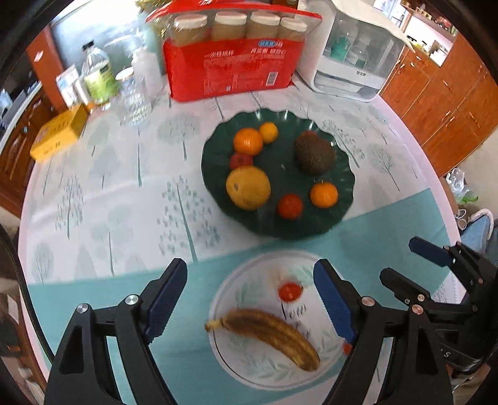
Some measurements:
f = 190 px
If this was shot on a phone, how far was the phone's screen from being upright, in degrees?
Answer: 65°
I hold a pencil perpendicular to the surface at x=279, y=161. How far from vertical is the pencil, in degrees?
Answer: 1°
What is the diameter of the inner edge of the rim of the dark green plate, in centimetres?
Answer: 22.3cm
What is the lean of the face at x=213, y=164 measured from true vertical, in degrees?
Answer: 70°
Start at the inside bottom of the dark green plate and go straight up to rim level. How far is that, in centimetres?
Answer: 1.9cm
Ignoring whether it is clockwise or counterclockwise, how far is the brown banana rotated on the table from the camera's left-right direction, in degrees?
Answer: 26°
